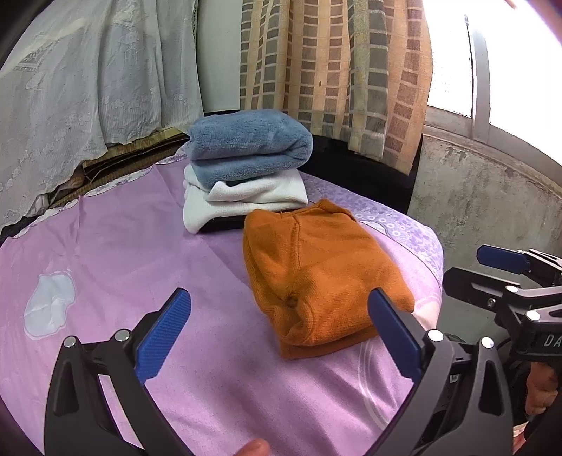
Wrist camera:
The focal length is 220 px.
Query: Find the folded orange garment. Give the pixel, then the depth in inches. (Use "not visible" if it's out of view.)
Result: <316, 274>, 6.8 in
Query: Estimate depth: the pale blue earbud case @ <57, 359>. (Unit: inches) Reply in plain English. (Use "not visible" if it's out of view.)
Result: not visible
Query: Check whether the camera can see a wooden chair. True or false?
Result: false
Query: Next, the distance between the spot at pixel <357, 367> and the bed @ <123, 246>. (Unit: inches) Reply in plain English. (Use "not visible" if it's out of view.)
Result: I get 14.8 in.
